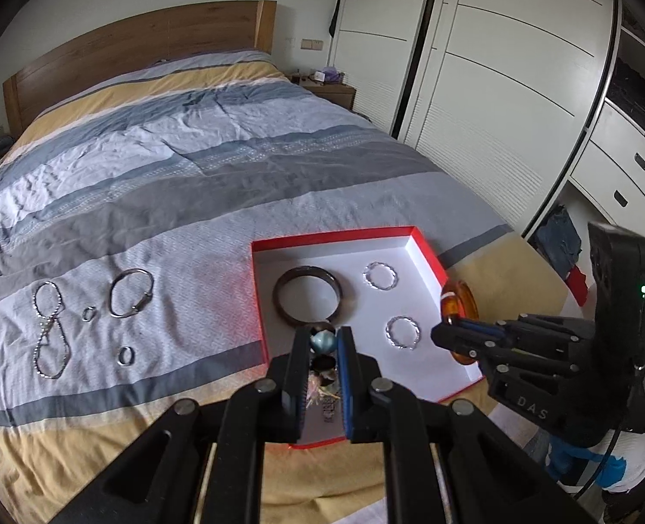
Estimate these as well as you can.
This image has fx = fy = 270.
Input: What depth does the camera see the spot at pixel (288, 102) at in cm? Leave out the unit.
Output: 75.2
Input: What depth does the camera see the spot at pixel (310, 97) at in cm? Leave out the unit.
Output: 81.5
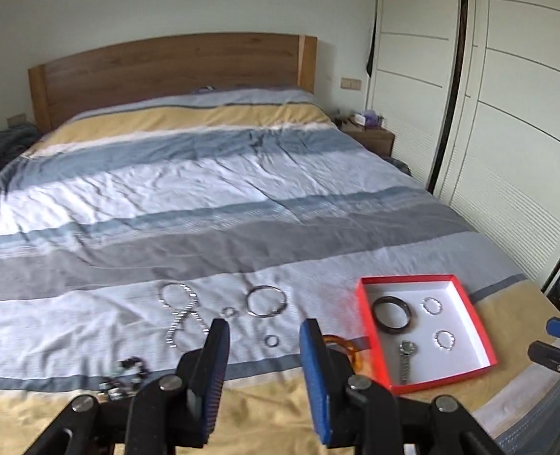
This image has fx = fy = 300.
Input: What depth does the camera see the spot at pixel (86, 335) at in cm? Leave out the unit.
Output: 36.4
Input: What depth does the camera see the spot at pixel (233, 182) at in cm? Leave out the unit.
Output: 83.5
